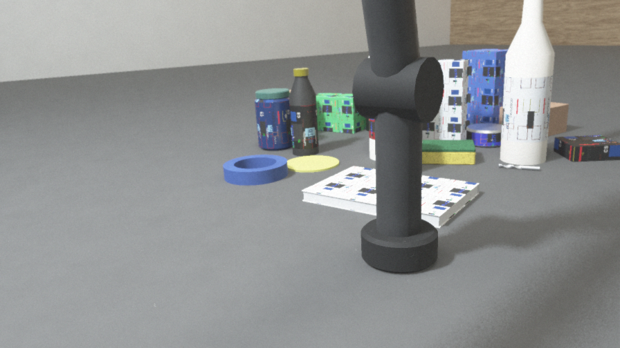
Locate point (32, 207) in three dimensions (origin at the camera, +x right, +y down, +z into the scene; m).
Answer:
(-0.440, 0.053, 0.784)

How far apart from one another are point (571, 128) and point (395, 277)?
808mm

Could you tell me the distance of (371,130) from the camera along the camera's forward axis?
0.935 m

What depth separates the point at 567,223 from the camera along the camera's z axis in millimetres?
611

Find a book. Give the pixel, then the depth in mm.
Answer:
[362, 194], 707 mm

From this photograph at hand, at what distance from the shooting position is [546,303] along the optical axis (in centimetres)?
44.5

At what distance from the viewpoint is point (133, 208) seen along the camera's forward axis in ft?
2.475

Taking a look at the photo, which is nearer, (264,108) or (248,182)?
(248,182)

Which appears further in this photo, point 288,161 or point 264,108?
point 264,108

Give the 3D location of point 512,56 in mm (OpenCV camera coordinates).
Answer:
(339, -196, 828)

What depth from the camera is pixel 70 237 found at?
0.657m

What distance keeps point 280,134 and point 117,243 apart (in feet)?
1.596

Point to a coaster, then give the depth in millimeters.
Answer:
(312, 163), 927 millimeters

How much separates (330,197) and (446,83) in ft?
1.289

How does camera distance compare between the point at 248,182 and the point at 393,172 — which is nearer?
the point at 393,172

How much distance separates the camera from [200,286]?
510 mm

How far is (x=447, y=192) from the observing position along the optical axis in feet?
2.274

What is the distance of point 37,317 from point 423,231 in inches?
15.37

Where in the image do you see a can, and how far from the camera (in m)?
(485,134), 0.976 m

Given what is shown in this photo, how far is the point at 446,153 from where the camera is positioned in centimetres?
88.0
